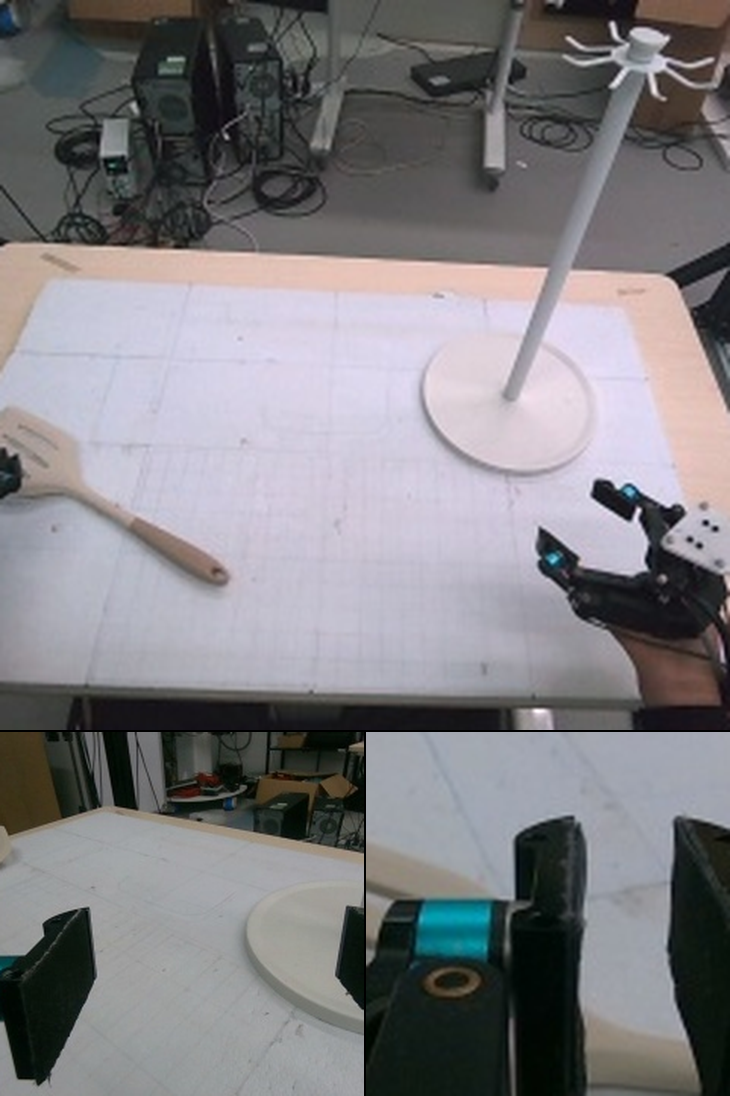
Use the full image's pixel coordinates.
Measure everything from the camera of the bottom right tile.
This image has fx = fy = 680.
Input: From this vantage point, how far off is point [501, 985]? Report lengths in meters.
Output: 0.072
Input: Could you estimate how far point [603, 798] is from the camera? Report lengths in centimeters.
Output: 28.5
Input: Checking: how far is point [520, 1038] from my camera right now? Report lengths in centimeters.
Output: 8.2
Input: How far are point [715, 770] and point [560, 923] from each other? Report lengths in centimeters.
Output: 25.5
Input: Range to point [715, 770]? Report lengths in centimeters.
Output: 31.1
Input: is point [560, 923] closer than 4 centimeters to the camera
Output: no
